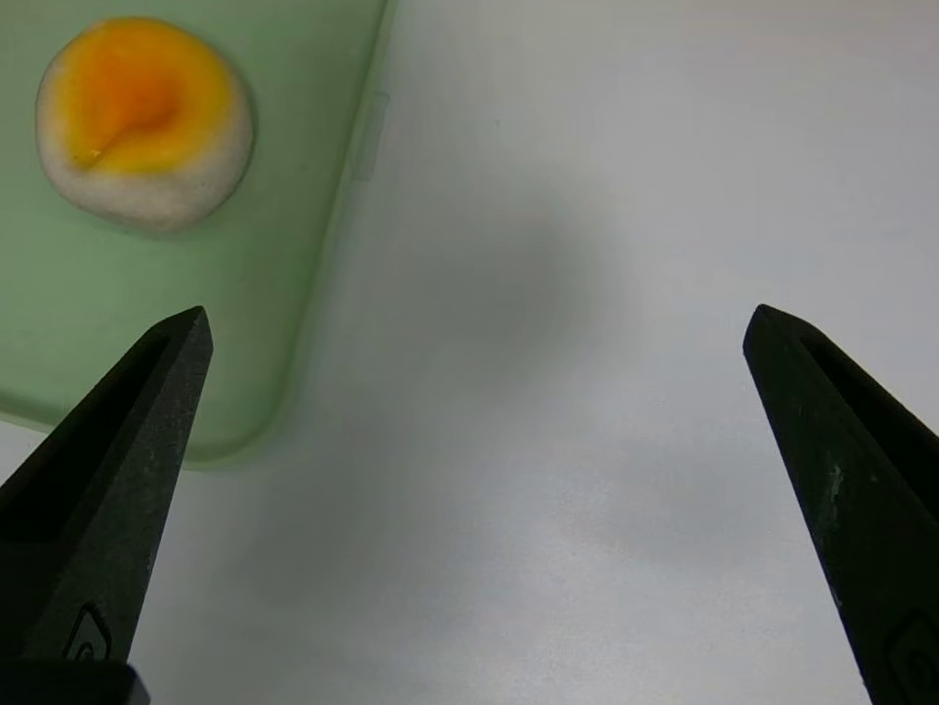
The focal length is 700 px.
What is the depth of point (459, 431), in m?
0.236
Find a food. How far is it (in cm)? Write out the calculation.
Location: (143, 112)
Opposite edges: (42, 83), (246, 164)
Apparent size = √((246 - 42)² + (164 - 83)²) = 219 px
Real size ≈ 6.5 cm
Distance from the camera = focal length · real size / apparent size = 700 · 6.5 / 219 = 20.8 cm
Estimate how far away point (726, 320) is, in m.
0.232
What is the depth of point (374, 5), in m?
0.240
